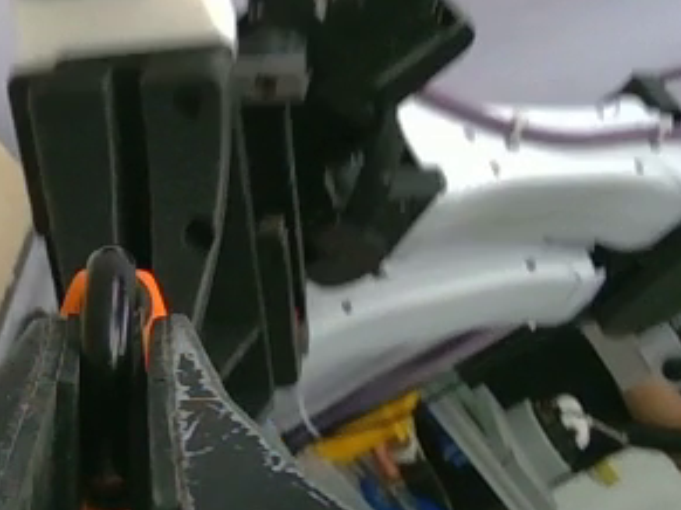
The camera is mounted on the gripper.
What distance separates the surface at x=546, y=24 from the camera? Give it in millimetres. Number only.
743
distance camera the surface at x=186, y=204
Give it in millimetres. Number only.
243
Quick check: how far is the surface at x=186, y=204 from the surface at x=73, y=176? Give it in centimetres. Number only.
2.9
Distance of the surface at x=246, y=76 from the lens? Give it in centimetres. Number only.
25.8
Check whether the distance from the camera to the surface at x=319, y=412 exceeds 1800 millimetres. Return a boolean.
False
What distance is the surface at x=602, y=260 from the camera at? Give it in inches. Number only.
21.8
